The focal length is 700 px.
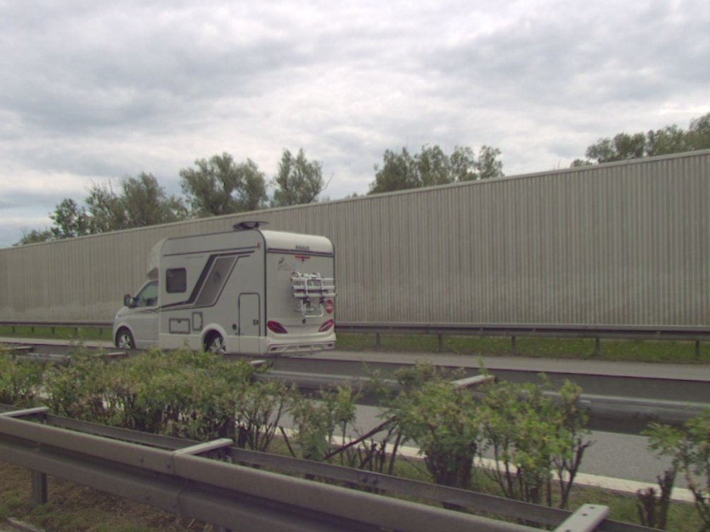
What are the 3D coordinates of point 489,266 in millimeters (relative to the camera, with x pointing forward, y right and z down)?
(19128, 3591, 24)

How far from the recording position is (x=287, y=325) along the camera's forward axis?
504 inches

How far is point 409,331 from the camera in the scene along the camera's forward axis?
1288 cm

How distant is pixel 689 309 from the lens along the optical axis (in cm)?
1624

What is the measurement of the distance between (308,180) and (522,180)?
4419 cm

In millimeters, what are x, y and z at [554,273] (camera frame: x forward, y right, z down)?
(18068, 5008, 197)

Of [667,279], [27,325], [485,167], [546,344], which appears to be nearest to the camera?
[667,279]

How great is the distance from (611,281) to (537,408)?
593 inches

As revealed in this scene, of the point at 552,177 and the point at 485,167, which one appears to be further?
the point at 485,167

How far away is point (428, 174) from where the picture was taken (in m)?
56.3

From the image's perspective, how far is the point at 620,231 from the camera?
17157mm

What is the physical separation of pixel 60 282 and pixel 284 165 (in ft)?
113

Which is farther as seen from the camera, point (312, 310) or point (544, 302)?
point (544, 302)

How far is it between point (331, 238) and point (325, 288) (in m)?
0.84

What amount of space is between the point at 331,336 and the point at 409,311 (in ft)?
4.97

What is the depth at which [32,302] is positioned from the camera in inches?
1370

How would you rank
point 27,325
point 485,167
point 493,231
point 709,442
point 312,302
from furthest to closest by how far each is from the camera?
point 485,167 → point 27,325 → point 493,231 → point 312,302 → point 709,442

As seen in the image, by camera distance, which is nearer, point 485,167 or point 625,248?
point 625,248

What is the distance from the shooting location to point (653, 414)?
10.9 feet

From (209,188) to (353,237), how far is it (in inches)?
2462

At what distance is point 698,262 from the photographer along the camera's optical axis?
52.9 feet

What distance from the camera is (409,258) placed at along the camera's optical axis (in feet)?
42.6

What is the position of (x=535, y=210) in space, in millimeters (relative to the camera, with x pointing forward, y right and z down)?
(18382, 4594, -1375)
